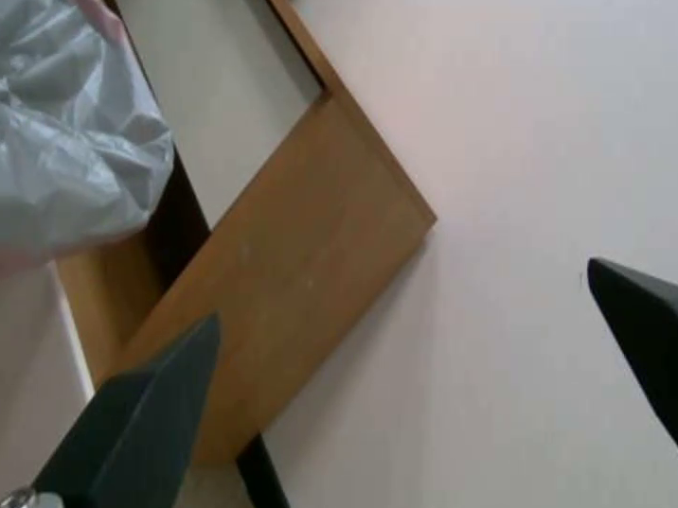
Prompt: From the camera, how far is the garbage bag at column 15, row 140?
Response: That's 10.5 inches.

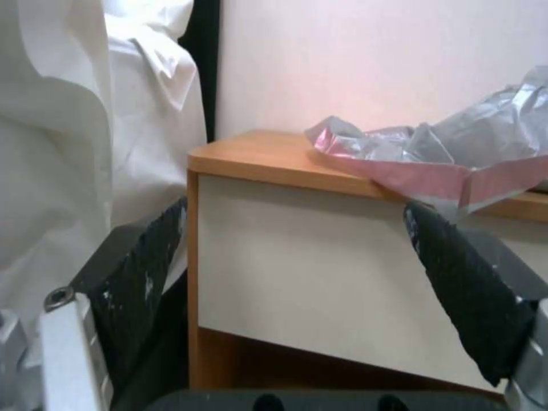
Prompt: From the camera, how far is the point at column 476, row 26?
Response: That's 19.8 inches.

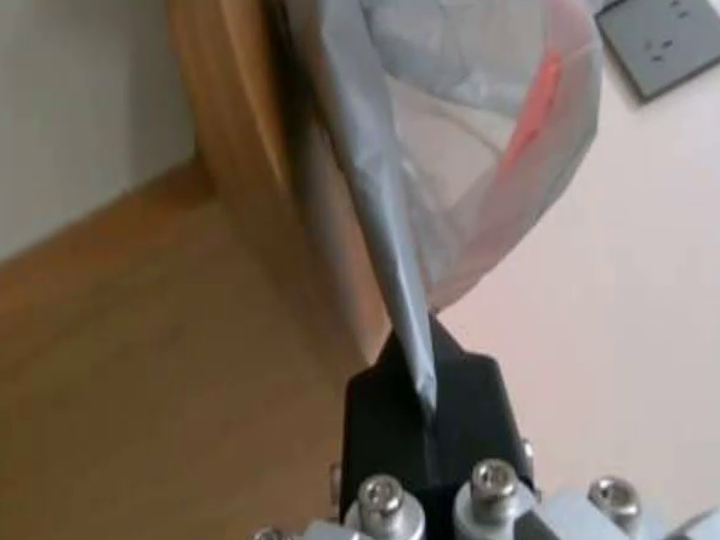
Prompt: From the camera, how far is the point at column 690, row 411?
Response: That's 15.2 inches.

